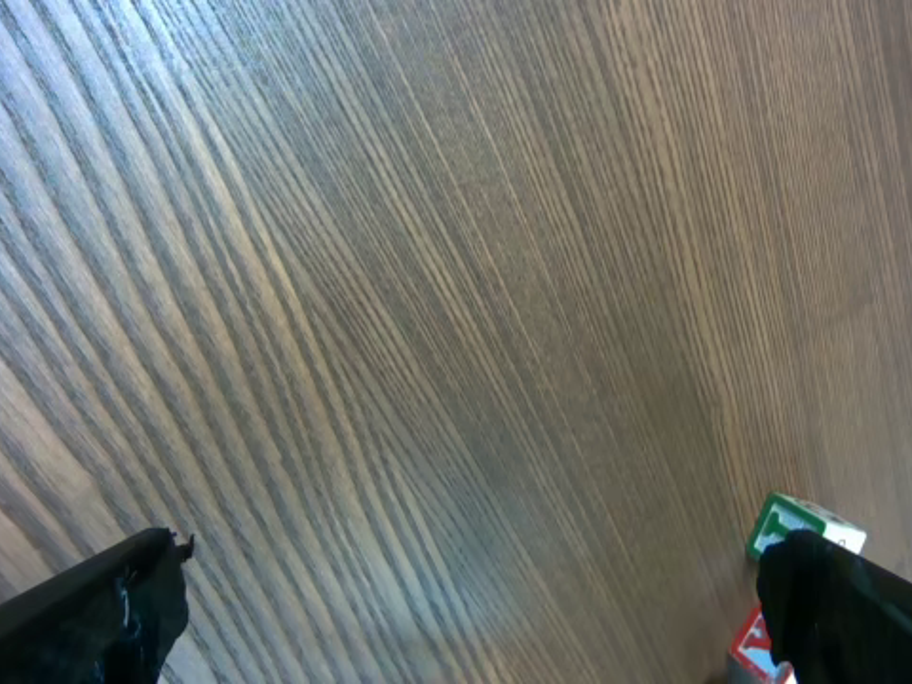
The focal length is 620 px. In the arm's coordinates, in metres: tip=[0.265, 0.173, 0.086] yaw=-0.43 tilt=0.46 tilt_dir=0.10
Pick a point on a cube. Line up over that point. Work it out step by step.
Cube: at (791, 513)
Where the gripper would land: (349, 384)
Error right in the picture ≈ 0.185 m
Error up in the picture ≈ -0.077 m
Picture right, in the arm's axes = (cos(yaw), sin(yaw)) = (cos(-0.43), sin(-0.43)) = (0.909, -0.417)
Picture up, in the arm's axes = (-sin(yaw), cos(yaw)) = (0.417, 0.909)
Move = error right · picture right + error up · picture up = 0.185 · (0.909, -0.417) + (-0.077) · (0.417, 0.909) = (0.136, -0.147) m
Goal = tip + move = (0.265, 0.173) + (0.136, -0.147) = (0.401, 0.026) m
Distance to move = √(0.136² + (-0.147)²) = 0.200 m
Lined up to begin with (within 0.02 m)? 0.200 ≥ 0.02, so no
